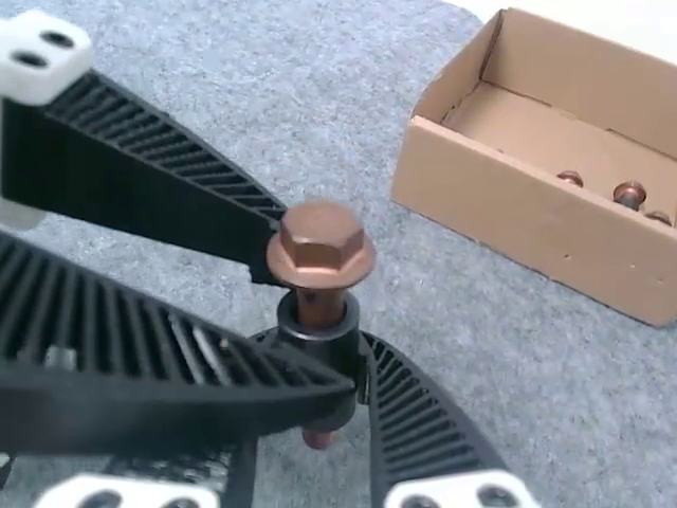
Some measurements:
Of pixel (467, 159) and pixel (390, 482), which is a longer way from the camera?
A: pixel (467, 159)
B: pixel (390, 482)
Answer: A
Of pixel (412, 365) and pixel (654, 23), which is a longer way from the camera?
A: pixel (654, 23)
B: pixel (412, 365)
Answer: A
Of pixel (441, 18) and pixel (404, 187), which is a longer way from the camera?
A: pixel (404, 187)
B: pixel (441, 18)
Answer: B
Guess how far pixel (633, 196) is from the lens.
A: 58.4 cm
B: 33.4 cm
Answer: B
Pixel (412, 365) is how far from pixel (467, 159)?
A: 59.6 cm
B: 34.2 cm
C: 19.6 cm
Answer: C
